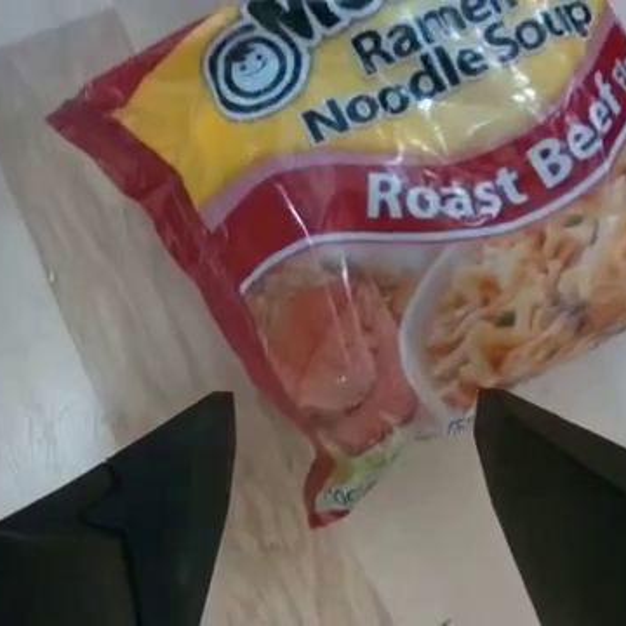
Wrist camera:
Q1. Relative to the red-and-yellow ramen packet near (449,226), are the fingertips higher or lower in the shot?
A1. lower

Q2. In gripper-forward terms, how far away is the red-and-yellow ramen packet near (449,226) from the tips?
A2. 1.0 cm

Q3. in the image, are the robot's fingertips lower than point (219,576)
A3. no

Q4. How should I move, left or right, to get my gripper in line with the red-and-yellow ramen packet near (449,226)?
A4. right

